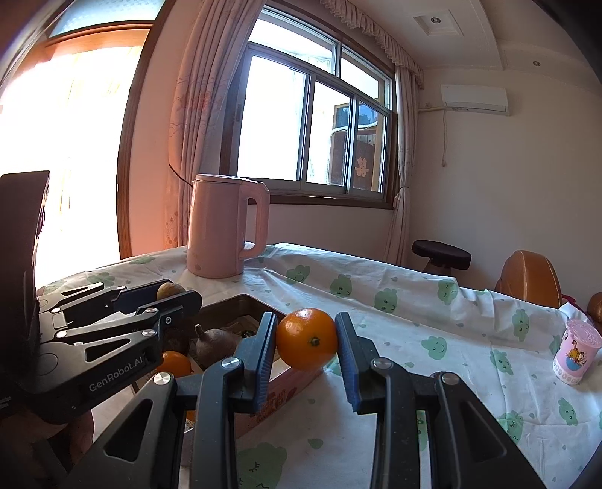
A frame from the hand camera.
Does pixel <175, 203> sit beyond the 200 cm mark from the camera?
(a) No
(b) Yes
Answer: a
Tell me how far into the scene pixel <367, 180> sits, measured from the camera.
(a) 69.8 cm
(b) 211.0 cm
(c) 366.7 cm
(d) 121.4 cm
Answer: b
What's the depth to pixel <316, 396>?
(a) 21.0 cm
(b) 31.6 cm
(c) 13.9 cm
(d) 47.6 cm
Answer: a
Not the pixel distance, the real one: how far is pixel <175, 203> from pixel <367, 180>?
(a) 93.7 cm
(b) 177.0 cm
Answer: b
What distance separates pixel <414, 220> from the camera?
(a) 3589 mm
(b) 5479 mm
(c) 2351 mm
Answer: c
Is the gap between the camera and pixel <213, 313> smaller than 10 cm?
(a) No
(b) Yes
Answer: a
